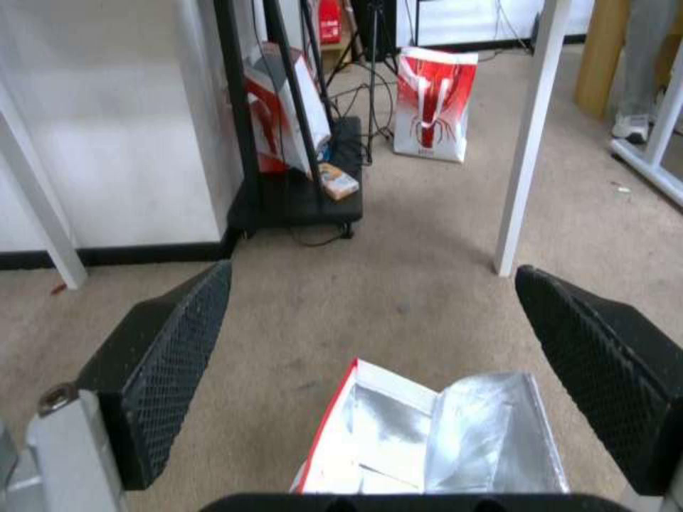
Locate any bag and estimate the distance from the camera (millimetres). [434, 440], 381 millimetres
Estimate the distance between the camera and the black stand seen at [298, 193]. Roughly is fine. Its depth is about 1135 millimetres.
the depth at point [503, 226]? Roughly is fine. Maybe 893 millimetres.
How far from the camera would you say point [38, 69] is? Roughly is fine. 810 millimetres or so.
